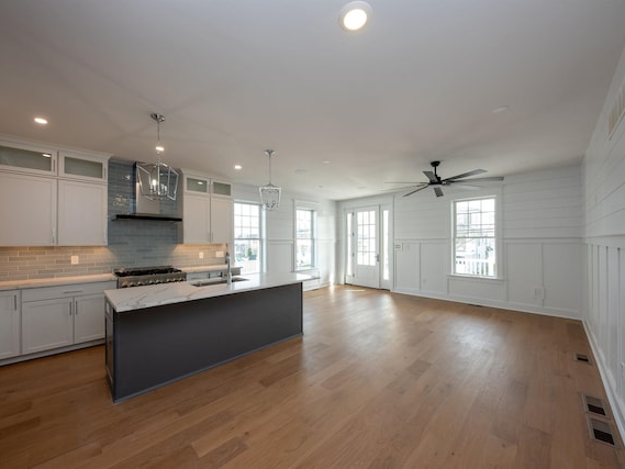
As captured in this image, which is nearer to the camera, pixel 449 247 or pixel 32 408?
pixel 32 408

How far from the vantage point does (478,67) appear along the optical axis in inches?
80.5

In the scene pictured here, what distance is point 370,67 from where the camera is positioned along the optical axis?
2.01 metres

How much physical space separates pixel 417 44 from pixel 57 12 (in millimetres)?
2127

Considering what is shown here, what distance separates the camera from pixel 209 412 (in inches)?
89.2

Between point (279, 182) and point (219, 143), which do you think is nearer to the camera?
point (219, 143)

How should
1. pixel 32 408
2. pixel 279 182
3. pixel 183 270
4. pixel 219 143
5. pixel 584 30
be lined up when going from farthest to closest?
pixel 279 182 → pixel 183 270 → pixel 219 143 → pixel 32 408 → pixel 584 30

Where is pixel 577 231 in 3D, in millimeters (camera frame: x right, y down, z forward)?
(4596, -60, 4848)

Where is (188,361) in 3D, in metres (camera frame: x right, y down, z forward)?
(-1.31, 1.34, 2.83)

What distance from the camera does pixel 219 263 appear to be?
5519 millimetres

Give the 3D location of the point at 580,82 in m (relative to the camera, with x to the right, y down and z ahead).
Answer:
(2.18, -1.24, 2.27)

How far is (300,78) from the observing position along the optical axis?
83.9 inches

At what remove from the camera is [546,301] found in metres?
5.11

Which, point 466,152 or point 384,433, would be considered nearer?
point 384,433

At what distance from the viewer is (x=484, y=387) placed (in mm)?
2701

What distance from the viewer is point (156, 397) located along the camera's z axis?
8.09 ft

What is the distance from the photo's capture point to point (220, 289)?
291cm

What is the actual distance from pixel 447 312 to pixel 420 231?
213cm

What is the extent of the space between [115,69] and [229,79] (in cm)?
81

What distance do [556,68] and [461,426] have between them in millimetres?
2816

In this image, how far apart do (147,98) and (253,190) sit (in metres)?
3.84

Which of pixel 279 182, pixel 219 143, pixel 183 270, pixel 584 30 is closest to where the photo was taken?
pixel 584 30

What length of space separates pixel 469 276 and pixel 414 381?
4.02 m
